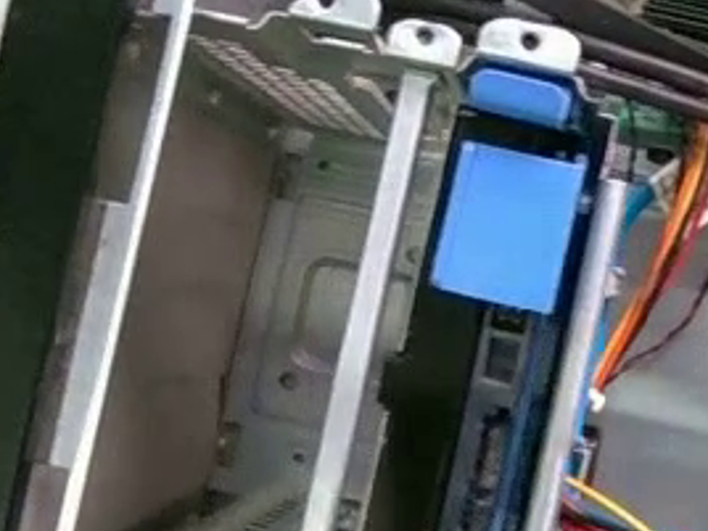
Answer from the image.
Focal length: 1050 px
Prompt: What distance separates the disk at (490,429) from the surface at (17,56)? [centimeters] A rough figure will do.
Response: 10 centimeters

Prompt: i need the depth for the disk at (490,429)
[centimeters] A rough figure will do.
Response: 18 centimeters

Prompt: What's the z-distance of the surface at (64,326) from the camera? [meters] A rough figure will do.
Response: 0.18 meters

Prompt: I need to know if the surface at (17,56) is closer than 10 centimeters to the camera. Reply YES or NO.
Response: NO

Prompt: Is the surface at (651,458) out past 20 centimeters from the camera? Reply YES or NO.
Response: YES

